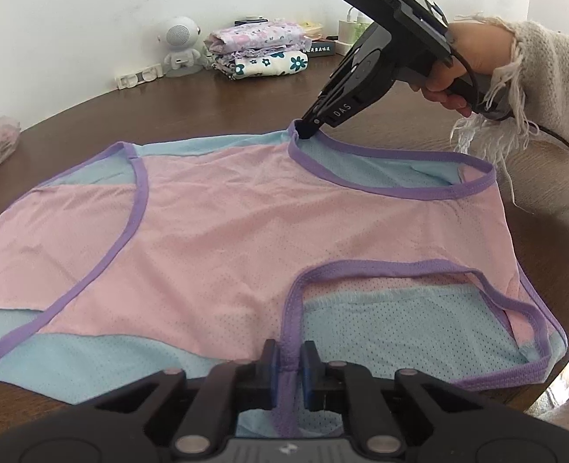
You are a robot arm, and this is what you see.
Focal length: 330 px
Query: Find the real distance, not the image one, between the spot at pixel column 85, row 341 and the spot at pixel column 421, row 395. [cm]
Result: Approximately 19.3 cm
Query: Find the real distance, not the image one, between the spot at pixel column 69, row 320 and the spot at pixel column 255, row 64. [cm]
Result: Approximately 47.5 cm
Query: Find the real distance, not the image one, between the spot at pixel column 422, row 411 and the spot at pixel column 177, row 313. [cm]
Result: Approximately 15.6 cm
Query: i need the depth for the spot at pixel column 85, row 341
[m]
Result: Approximately 0.171 m
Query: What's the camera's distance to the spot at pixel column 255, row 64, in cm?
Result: Approximately 49.8 cm
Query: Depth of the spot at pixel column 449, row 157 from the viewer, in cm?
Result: Approximately 28.9 cm
